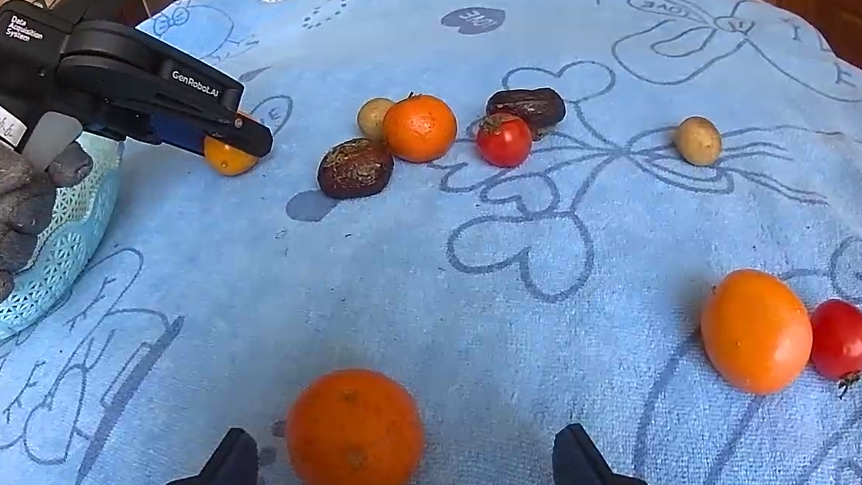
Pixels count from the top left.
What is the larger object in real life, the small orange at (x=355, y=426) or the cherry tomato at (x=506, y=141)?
small orange
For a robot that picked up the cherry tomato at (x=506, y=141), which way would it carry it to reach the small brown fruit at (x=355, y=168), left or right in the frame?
left
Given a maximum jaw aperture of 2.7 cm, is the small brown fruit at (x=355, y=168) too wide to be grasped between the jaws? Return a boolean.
True
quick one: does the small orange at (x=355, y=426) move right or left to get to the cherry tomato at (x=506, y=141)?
right
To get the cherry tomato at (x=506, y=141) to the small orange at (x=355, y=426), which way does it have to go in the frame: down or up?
down
